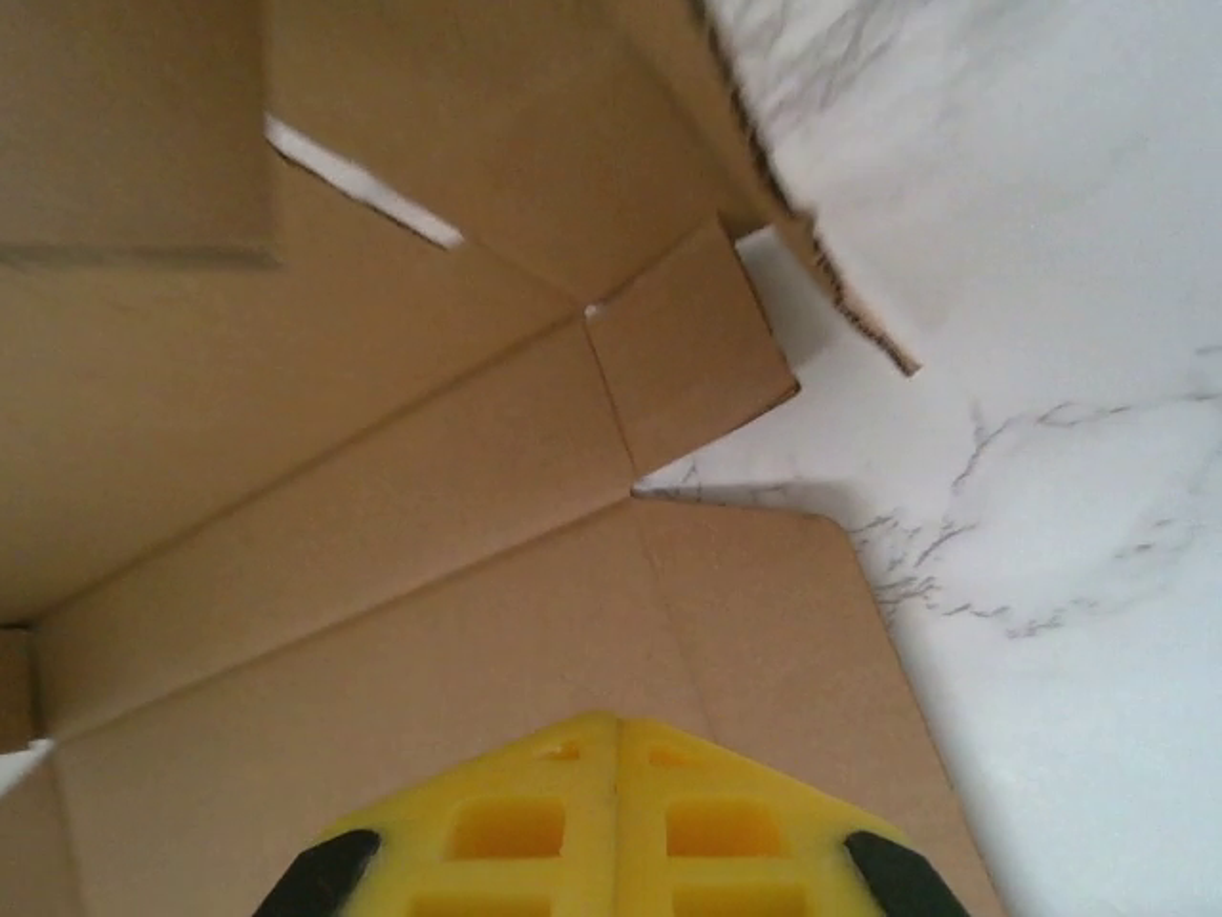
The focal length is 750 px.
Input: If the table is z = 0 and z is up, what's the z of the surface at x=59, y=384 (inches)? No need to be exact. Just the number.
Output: 3
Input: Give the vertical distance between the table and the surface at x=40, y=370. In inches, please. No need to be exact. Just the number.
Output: 4
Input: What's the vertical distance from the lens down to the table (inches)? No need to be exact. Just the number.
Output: 7
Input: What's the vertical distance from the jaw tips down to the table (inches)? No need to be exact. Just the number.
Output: 4
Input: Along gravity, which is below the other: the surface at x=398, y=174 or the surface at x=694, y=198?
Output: surface at x=694, y=198
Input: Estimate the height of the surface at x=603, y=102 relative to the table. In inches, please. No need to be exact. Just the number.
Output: 3
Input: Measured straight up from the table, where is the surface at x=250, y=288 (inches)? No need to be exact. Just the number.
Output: 3
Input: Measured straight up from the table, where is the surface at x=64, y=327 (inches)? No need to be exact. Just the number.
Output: 4
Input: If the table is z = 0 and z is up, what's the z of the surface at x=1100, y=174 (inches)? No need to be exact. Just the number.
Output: 0
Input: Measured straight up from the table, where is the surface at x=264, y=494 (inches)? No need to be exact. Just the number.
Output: 0
